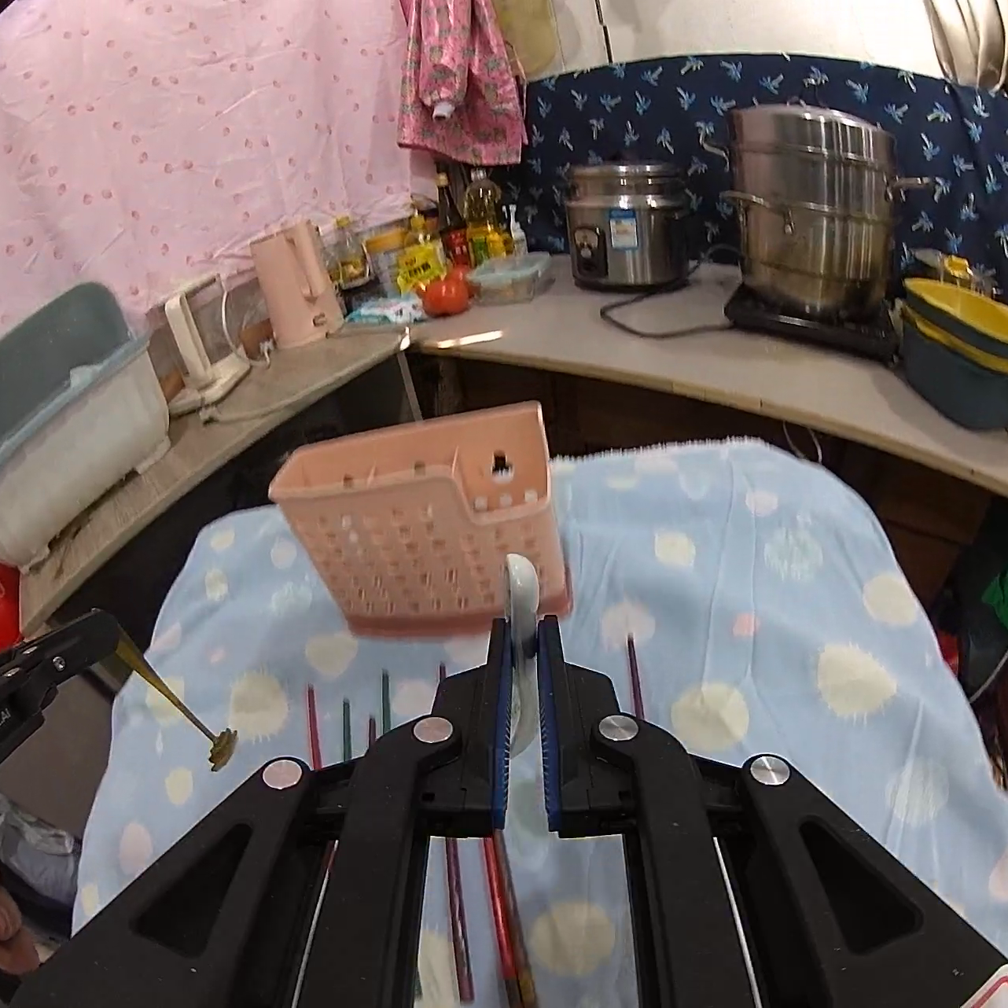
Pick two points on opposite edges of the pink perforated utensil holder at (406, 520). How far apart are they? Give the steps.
Actual span ~ 15.8 cm
Opposite edges: (400, 425), (438, 634)
Span in the image = sqrt((438 - 400)**2 + (634 - 425)**2) = 212 px
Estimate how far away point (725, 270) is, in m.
0.966
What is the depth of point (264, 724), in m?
0.317
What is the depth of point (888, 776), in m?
0.206
